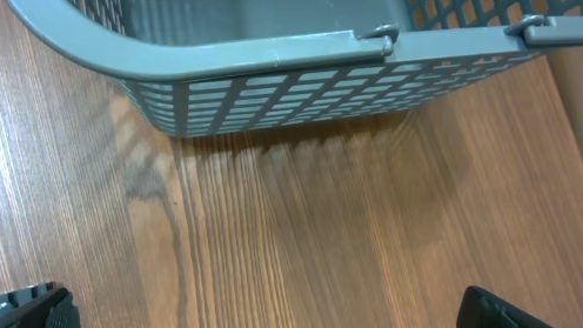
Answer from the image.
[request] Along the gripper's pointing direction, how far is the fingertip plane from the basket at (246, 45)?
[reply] ~4.3 inches
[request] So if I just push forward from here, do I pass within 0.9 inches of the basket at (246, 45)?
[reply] no
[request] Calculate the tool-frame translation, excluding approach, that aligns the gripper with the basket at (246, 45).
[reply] 0.4 inches left; 1.9 inches up
